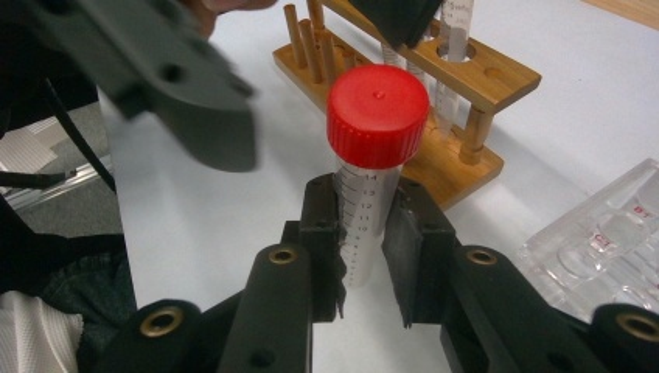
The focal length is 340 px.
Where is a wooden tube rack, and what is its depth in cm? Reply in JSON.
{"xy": [454, 167], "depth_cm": 23.7}
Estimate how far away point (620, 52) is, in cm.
30.6
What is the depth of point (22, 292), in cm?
31.3
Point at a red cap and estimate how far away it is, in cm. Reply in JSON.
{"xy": [378, 104], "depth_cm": 5.4}
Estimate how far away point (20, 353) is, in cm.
23.7
